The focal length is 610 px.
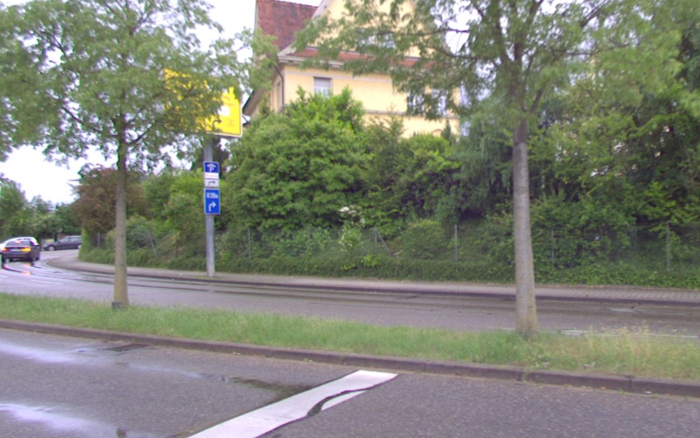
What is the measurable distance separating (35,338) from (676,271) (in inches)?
557

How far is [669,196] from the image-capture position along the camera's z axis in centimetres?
1557

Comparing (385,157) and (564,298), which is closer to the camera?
(564,298)

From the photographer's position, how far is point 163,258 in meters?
31.5

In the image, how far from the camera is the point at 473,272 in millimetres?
18183

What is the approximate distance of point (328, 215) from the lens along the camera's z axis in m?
23.3

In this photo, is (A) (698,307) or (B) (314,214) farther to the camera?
(B) (314,214)

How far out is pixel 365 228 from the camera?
22.7 meters

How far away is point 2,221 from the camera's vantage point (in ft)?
240

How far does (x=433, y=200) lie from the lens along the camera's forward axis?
21.1 meters

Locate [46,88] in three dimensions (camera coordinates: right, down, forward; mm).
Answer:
(-4925, -2083, 10767)

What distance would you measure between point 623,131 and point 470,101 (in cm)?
866

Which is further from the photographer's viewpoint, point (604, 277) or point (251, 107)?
point (604, 277)

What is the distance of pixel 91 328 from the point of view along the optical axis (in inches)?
397

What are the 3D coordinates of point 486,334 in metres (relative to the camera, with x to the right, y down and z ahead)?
(2.28, 1.88, 10.04)

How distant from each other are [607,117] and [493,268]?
5.33 m

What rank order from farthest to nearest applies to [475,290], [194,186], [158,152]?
[194,186]
[475,290]
[158,152]

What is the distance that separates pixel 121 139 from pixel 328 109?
18838 mm

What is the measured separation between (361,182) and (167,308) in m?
10.0

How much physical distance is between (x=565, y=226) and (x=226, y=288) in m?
11.9

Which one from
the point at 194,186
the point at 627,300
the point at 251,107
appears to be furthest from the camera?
the point at 194,186

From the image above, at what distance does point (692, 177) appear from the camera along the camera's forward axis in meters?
15.6

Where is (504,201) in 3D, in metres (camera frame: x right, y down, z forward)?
(4.90, -0.54, 18.97)
